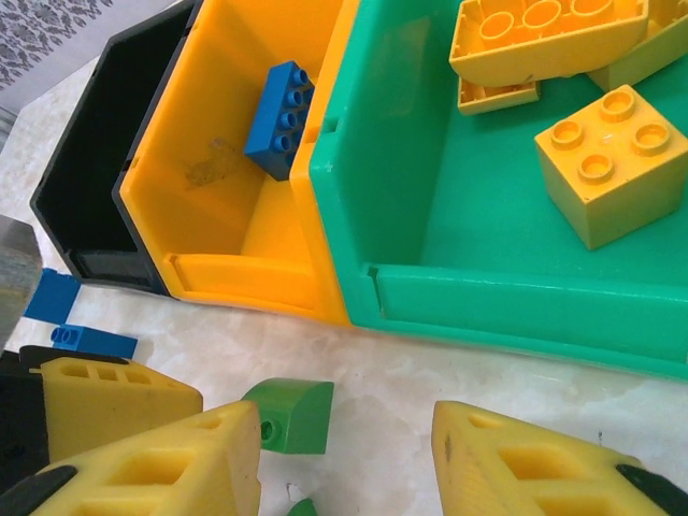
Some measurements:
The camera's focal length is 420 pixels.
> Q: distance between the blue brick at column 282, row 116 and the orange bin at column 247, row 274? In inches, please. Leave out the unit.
4.0
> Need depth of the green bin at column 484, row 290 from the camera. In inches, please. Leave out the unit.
5.2
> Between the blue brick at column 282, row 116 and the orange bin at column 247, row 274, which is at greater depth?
blue brick
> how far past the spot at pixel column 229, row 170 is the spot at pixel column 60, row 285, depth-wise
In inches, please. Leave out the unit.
4.0
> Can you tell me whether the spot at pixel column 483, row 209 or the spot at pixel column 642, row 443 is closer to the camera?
spot at pixel column 642, row 443
